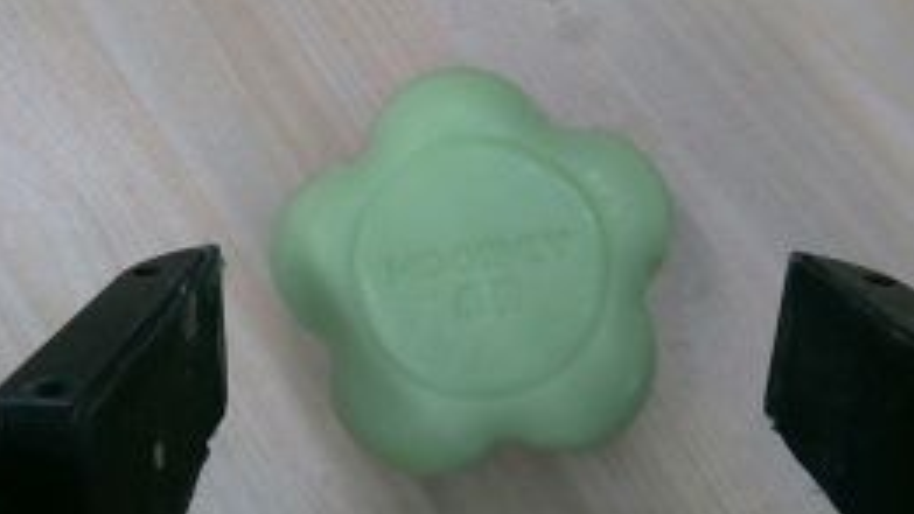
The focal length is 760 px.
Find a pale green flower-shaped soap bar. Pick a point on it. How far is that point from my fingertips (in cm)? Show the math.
Where the fingertips would meet: pixel (482, 278), depth ≈ 11.2 cm
Pale green flower-shaped soap bar: pixel (471, 246), depth ≈ 11.3 cm
Forward = object depth - fingertip depth = 11.3 - 11.2 = 0.1 cm
Right of the fingertips ≈ -0.2 cm
Down from the fingertips ≈ -0.5 cm
Straight-line distance = √(forward² + right² + down²) = √(0.1² + (-0.2)² + (-0.5)²) = 0.5 cm
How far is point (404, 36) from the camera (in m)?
0.153
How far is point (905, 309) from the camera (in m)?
0.078
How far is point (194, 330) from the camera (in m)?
0.086
